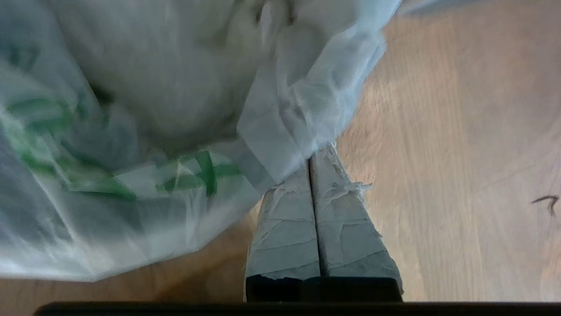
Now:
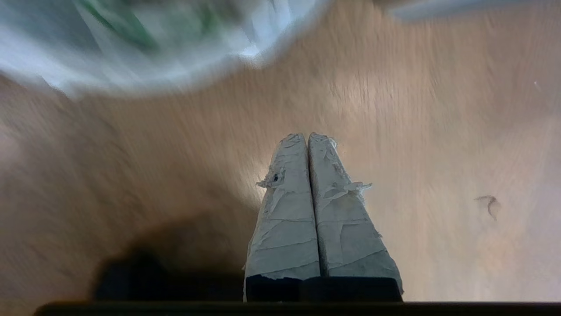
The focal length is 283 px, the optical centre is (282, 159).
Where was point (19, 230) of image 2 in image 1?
[38, 303]
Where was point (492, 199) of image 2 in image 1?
[554, 199]
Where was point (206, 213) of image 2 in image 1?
[230, 259]
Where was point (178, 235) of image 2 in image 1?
[203, 286]
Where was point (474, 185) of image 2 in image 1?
[529, 185]
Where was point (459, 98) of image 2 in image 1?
[496, 91]
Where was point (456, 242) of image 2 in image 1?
[516, 252]
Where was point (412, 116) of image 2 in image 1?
[444, 120]
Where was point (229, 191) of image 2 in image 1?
[252, 232]
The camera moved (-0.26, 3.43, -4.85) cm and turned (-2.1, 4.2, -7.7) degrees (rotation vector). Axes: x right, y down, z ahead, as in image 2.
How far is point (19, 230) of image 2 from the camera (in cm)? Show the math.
Same point in image 1: (38, 303)
Lens distortion: small
Without the rotation = (38, 303) rotated by (2.1, -4.2, 7.7) degrees = (-14, 263)
Parallax in x = -14 - 19 = -33 px
Pixels from centre = -14 - 282 = -296 px
Depth = (focal length * move right - pixels from centre * move ahead) / parallax = (283 * (-0.26) - (-296) * (-4.85)) / (-33) = (-73.58 - 1435.6) / (-33) = -1509.18 / (-33) = 45.7 cm
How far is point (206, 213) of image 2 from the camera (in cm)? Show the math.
Same point in image 1: (230, 259)
Lens distortion: small
Without the rotation = (230, 259) rotated by (2.1, -4.2, 7.7) degrees = (197, 240)
Parallax in y = 240 - 213 = 27 px
Pixels from centre = 240 - 159 = 81 px
Depth = (focal length * move down - pixels from centre * move ahead) / parallax = (283 * 3.43 - 81 * (-4.85)) / 27 = (970.69 - (-392.85)) / 27 = 1363.54 / 27 = 50.5 cm
